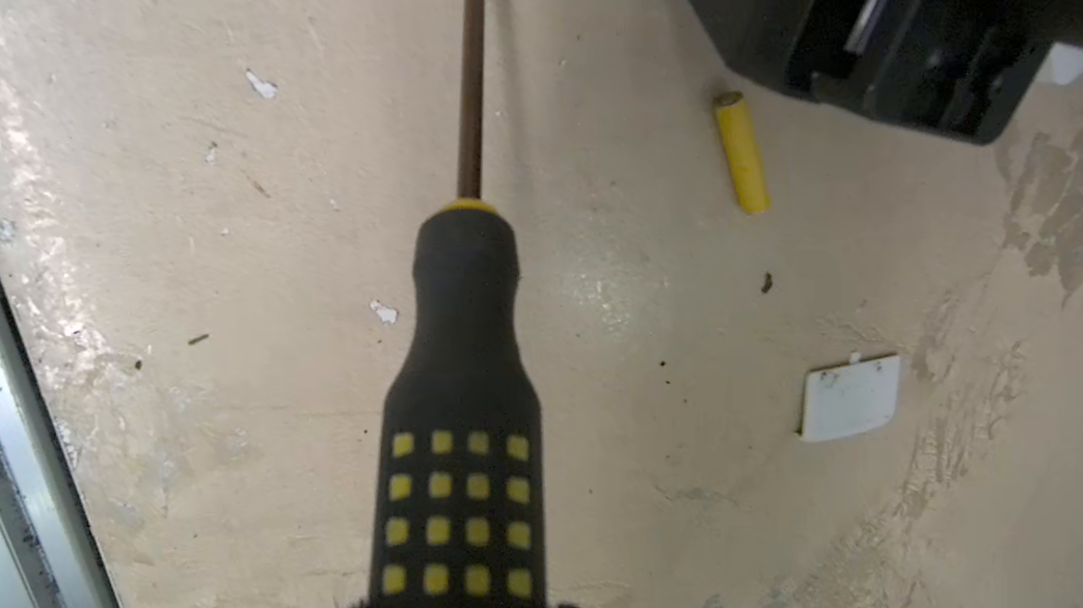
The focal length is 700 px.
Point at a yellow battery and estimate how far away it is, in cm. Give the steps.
Pixel: (742, 154)
Edges: (725, 91), (758, 212)
Size in the image = √((758 − 725)² + (212 − 91)²) = 125 px
Real size ≈ 4.4 cm
Distance from the camera = focal length × real size ÷ size in the image = 700 × 4.4 ÷ 125 = 24.6 cm
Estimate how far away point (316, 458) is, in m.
0.253
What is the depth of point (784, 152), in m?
0.261
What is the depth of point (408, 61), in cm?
21.3
